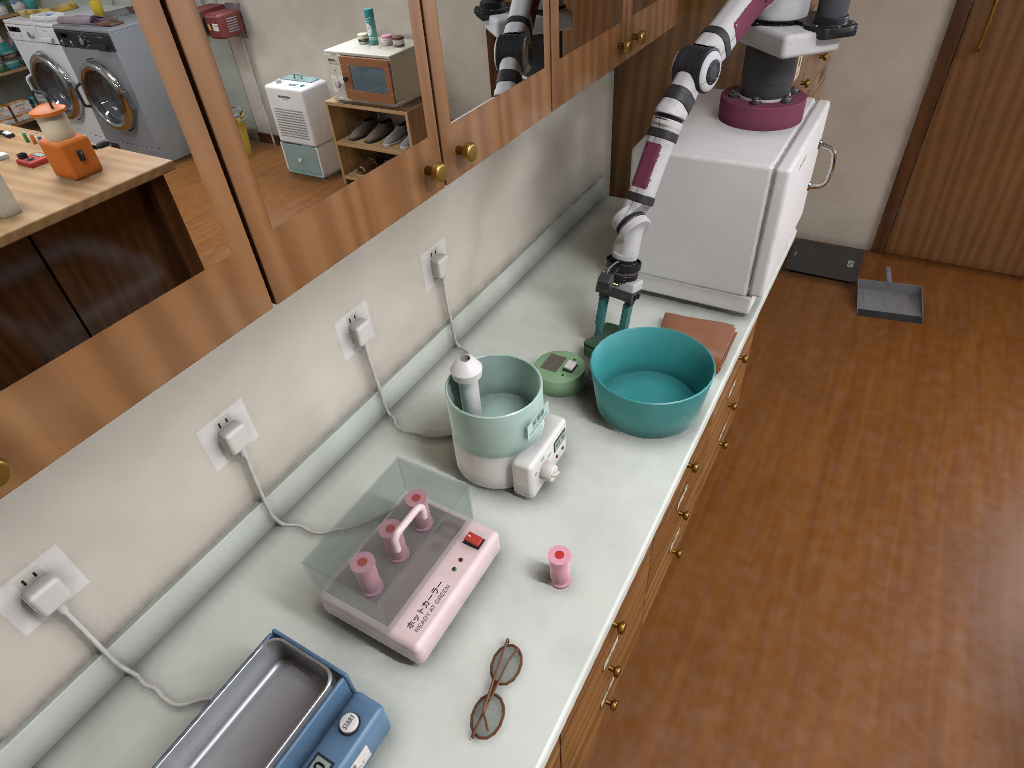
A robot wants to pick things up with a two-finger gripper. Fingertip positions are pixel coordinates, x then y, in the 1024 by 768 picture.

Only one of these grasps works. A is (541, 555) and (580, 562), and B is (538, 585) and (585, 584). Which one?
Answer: A

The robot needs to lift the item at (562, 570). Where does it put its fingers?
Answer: [[542, 567], [577, 567]]

